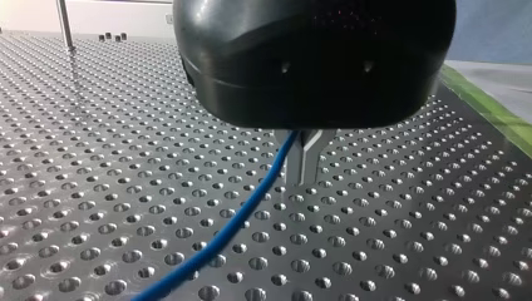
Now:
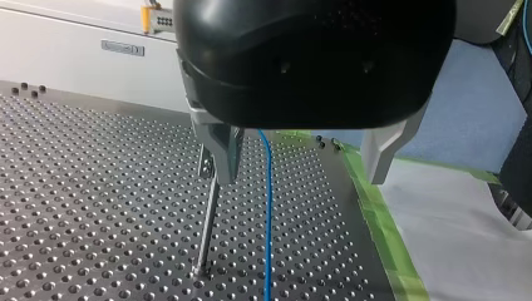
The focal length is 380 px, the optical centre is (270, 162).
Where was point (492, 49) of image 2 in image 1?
out of view
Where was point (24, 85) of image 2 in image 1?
[108, 34]
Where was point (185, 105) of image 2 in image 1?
hidden
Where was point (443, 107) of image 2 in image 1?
[518, 19]
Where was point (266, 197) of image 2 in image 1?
hidden
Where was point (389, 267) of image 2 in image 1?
[484, 112]
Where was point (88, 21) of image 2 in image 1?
out of view
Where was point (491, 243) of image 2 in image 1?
out of view
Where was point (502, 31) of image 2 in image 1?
out of view
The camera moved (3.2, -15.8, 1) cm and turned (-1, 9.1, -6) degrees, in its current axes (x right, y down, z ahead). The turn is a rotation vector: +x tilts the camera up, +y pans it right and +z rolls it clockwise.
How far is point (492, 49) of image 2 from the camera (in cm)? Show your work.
In image 1: out of view, so can't triangulate
Depth ≈ 109.0 cm
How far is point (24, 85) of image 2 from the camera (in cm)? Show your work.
In image 1: (108, 34)
Lens distortion: small
With the camera's turn undone = (108, 34) rotated by (1, -9.1, 6) degrees = (46, -6)
Disparity in y = -6 - 85 = -91 px
Pixels from centre = -6 - 162 = -168 px
Depth = (focal length * move down - pixels from centre * move ahead) / disparity = (380 * (-15.8) - (-168) * 1) / (-91) = (-6004 - (-168)) / (-91) = -5836 / (-91) = 64.1 cm
